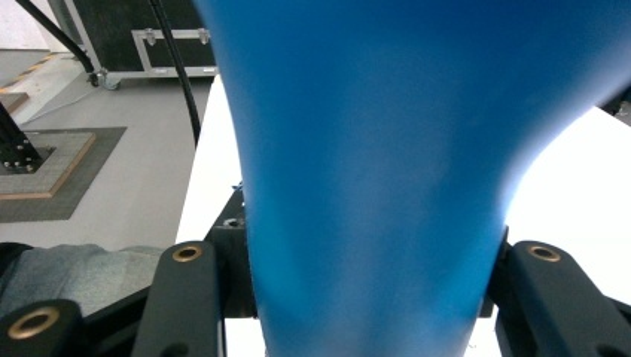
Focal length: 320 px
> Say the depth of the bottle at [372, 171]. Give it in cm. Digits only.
4.7
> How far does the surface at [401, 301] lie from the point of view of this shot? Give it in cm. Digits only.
6.3
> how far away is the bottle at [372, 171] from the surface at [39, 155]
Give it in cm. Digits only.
175.0
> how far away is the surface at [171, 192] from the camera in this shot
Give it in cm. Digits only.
127.1
